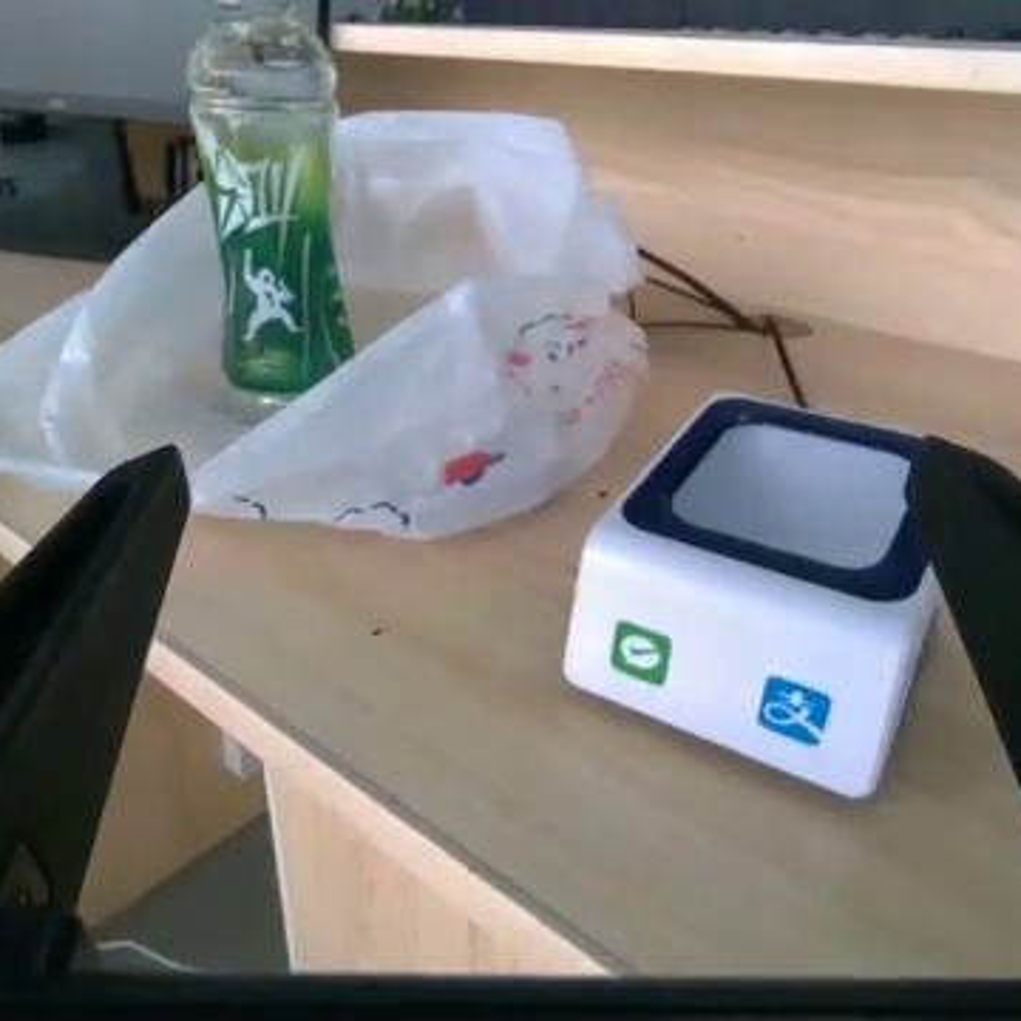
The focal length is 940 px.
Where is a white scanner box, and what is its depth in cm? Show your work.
Position in the image: (758, 591)
Opposite edges: (599, 522), (927, 632)
Size in pixels = √((927 − 599)² + (632 − 522)²) = 346 px
Real size ≈ 9.3 cm
Depth = focal length × real size ÷ size in pixels = 940 × 9.3 ÷ 346 = 25.3 cm
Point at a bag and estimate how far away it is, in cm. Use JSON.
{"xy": [463, 421], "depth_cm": 36.7}
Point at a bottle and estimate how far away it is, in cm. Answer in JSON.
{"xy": [259, 66], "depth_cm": 40.3}
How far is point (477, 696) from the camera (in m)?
0.302
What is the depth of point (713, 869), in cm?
24.4
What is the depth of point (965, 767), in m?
0.276
